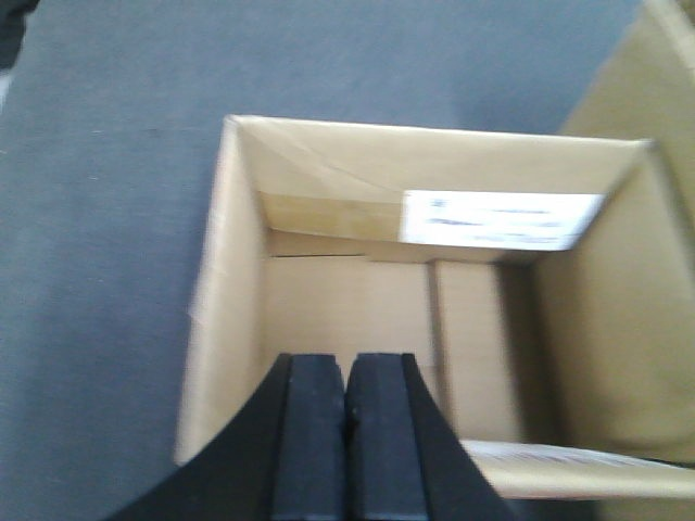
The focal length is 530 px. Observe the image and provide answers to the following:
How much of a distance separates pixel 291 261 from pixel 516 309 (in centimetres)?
15.9

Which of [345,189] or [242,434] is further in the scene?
[345,189]

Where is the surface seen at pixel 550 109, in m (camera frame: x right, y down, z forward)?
(0.193, -0.115, 0.486)

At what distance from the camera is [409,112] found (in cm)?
47.6

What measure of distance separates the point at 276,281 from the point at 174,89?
0.694ft

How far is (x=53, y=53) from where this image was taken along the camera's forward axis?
48.9cm

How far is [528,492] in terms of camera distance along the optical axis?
0.190m

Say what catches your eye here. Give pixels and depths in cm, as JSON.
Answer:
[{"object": "open brown corrugated cardboard carton", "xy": [358, 293], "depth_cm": 36.2}]

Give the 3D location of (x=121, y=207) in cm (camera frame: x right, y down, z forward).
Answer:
(-16.3, -2.2, 41.2)

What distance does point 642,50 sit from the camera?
281 millimetres

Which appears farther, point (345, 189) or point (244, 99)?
point (244, 99)

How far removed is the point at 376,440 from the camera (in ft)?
0.256

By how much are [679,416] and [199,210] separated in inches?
12.71

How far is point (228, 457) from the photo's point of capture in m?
0.073

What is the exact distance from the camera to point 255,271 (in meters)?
0.335

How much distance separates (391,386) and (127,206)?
366 millimetres

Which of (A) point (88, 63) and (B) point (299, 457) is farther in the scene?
(A) point (88, 63)

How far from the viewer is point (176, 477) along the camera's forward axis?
68mm
